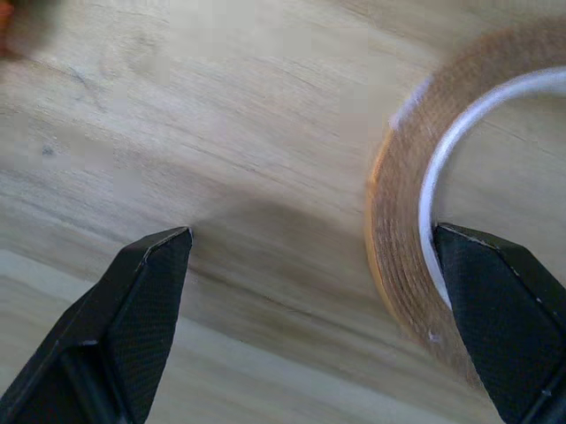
Depth to point [172, 55], please. Answer in a sentence.
Answer: The camera is separated from point [172, 55] by 3.9 inches.
how far apart point [209, 169] and point [138, 43]
Answer in a sentence.
Answer: The real-world distance between point [209, 169] and point [138, 43] is approximately 1.6 inches.
For this image, determine the depth of point [286, 131]. Answer in a sentence.
Answer: Seen from the camera, point [286, 131] lies at a depth of 4.0 inches.
Find the depth of point [358, 72]. Answer in a sentence.
Answer: The estimated depth of point [358, 72] from the camera is 3.9 inches.
Less than 8 inches between the lens and point [308, 337]?
Answer: yes
Please report the distance between the lens and point [138, 43]. Answer in a sentence.
Answer: The distance between the lens and point [138, 43] is 3.9 inches.
depth from camera for point [181, 124]
Answer in a sentence.
Answer: The distance between the camera and point [181, 124] comes out to 4.0 inches.
Depth estimate for point [209, 169], please. Answer in a sentence.
Answer: The z-distance from the camera to point [209, 169] is 4.0 inches.
